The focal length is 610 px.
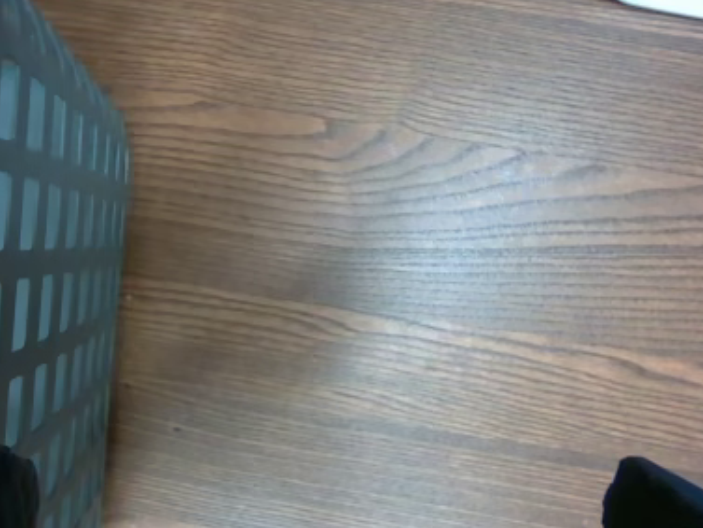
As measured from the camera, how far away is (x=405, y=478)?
1.365 ft

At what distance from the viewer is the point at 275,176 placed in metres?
0.409

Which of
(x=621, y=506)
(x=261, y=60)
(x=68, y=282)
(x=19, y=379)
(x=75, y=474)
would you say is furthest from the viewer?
(x=261, y=60)

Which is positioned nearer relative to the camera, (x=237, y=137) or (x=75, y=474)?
(x=75, y=474)

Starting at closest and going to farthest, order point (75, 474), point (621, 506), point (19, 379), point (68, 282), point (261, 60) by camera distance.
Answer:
point (621, 506) < point (19, 379) < point (68, 282) < point (75, 474) < point (261, 60)

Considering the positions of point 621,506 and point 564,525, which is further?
point 564,525

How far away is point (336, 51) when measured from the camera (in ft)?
1.341

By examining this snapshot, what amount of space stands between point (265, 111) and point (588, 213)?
228mm

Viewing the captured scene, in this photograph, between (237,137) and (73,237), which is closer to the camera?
(73,237)

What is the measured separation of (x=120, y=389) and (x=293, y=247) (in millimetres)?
155

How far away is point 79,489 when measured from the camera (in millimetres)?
317

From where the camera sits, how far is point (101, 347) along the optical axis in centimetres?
35.6

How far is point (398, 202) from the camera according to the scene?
0.412 metres

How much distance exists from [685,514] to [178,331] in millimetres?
368

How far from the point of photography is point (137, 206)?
0.406 metres

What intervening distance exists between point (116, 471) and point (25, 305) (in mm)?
234

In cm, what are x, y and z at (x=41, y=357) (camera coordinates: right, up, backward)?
(-12.8, -3.8, -24.1)

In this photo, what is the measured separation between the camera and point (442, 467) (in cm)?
41.7

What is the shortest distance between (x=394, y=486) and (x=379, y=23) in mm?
314

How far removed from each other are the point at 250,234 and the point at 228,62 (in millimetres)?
117

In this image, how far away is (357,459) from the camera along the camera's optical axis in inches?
16.32

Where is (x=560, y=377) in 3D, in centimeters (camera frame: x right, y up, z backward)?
(14.1, -7.7, -41.8)

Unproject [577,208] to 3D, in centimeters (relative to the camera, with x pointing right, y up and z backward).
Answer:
(15.1, 3.7, -41.6)
